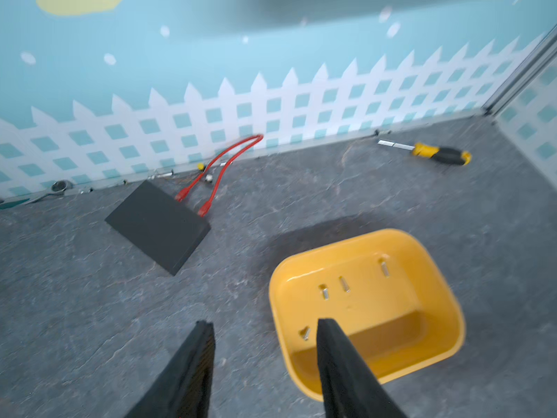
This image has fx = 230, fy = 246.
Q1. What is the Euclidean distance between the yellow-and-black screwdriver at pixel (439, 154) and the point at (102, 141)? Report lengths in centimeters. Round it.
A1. 68 centimeters

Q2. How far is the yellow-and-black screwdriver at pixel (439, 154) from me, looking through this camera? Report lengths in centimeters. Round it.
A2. 53 centimeters

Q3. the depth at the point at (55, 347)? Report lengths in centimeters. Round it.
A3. 32 centimeters

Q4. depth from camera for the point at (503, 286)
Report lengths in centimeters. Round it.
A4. 42 centimeters

